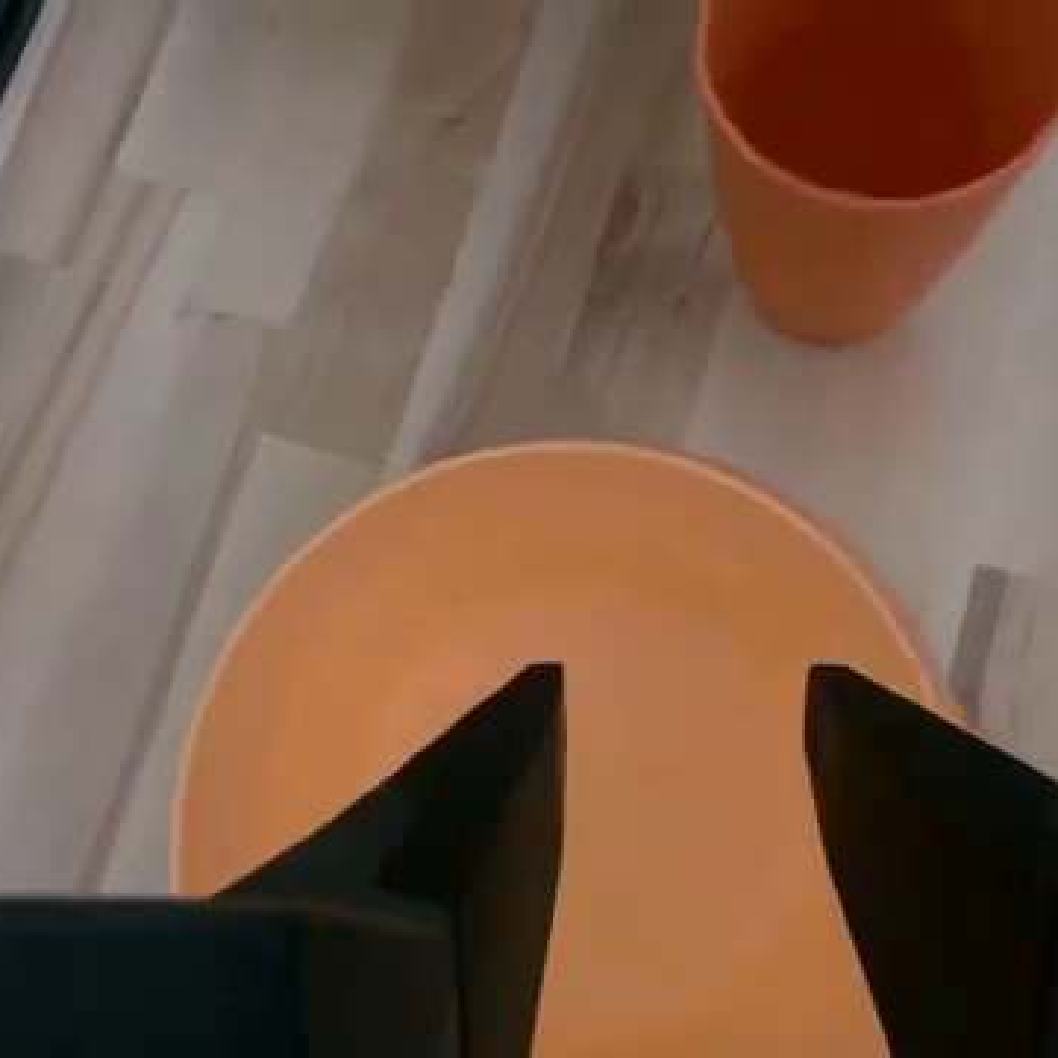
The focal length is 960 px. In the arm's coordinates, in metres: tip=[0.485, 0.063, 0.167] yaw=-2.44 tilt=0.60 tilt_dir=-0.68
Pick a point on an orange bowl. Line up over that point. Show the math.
Orange bowl: at (606, 559)
Spot straight below the gripper: (708, 736)
Gap right in the picture: about -0.027 m
Gap up in the picture: about 0.047 m
Picture right, in the arm's axes = (cos(yaw), sin(yaw)) = (cos(-2.44), sin(-2.44)) = (-0.764, -0.645)
Picture up, in the arm's axes = (-sin(yaw), cos(yaw)) = (0.645, -0.764)
Move = gap right * picture right + gap up * picture up = -0.027 * (-0.764, -0.645) + 0.047 * (0.645, -0.764) = (0.051, -0.018) m
Goal = tip + move = (0.485, 0.063) + (0.051, -0.018) = (0.536, 0.045) m
Length of the move = sqrt(0.051^2 + (-0.018)^2) = 0.054 m
Already lined up (within 0.02 m)? 0.054 >= 0.02, so no
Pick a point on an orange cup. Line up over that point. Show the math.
Orange cup: at (889, 101)
Spot straight below the gripper: (708, 736)
Gap right in the picture: about 0.055 m
Gap up in the picture: about 0.170 m
Picture right, in the arm's axes = (cos(yaw), sin(yaw)) = (cos(-2.44), sin(-2.44)) = (-0.764, -0.645)
Picture up, in the arm's axes = (-sin(yaw), cos(yaw)) = (0.645, -0.764)
Move = gap right * picture right + gap up * picture up = 0.055 * (-0.764, -0.645) + 0.170 * (0.645, -0.764) = (0.068, -0.165) m
Goal = tip + move = (0.485, 0.063) + (0.068, -0.165) = (0.553, -0.102) m
Length of the move = sqrt(0.068^2 + (-0.165)^2) = 0.178 m
Already lined up (within 0.02 m)? 0.178 >= 0.02, so no
